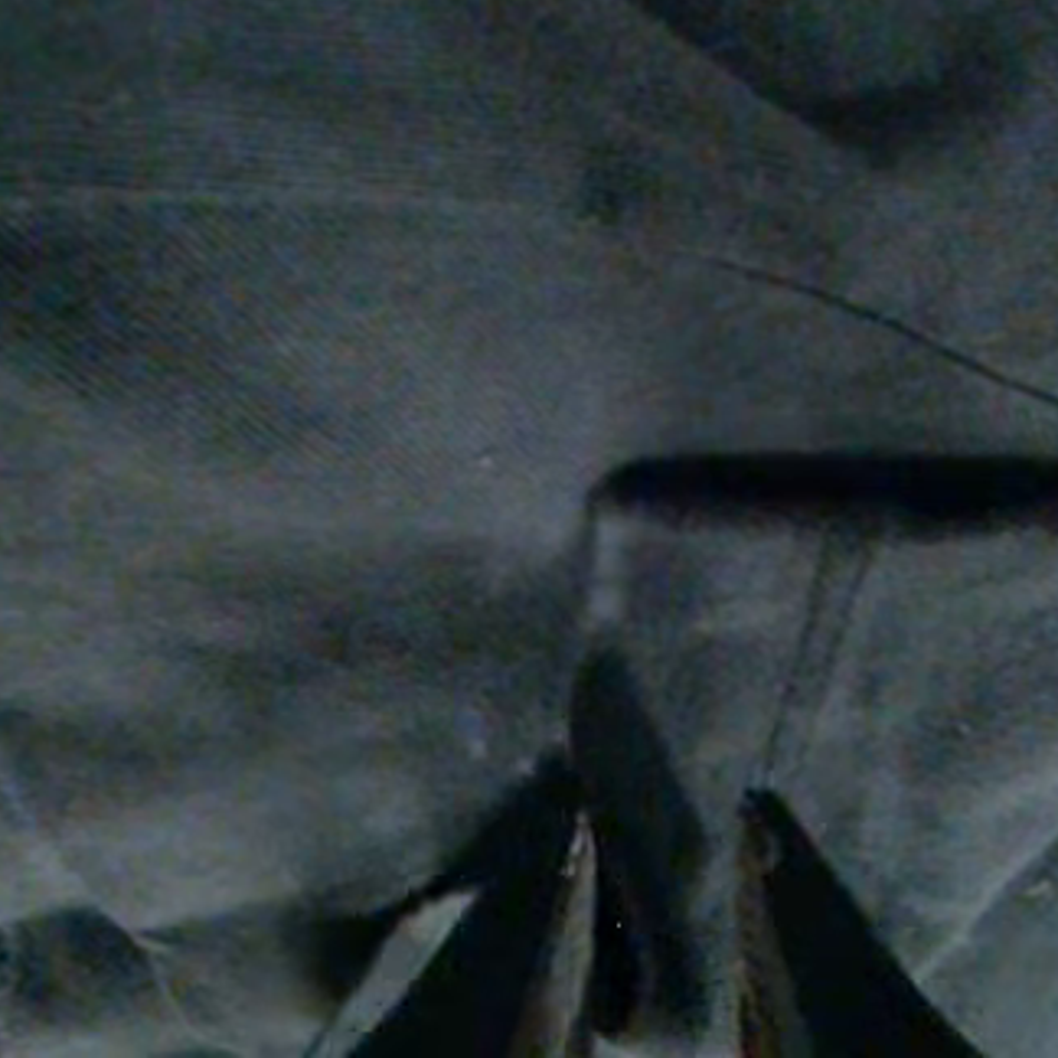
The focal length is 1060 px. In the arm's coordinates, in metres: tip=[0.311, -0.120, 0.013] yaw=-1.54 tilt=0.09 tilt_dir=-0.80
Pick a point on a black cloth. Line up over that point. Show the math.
Black cloth: at (906, 334)
Where the gripper would land: (655, 765)
Gap right in the image ≈ 0.021 m
Gap up in the image ≈ 0.044 m
Image right, in the arm's axes = (cos(yaw), sin(yaw)) = (cos(-1.54), sin(-1.54)) = (0.031, -1.000)
Image up, in the arm's axes = (-sin(yaw), cos(yaw)) = (1.000, 0.031)
Move = gap right × image right + gap up × image up = 0.021 × (0.031, -1.000) + 0.044 × (1.000, 0.031) = (0.045, -0.020) m
Goal = tip + move = (0.311, -0.120) + (0.045, -0.020) = (0.356, -0.140) m
Length of the move = √(0.045² + (-0.020)²) = 0.049 m
Lined up to begin with (within 0.02 m)? 0.049 ≥ 0.02, so no
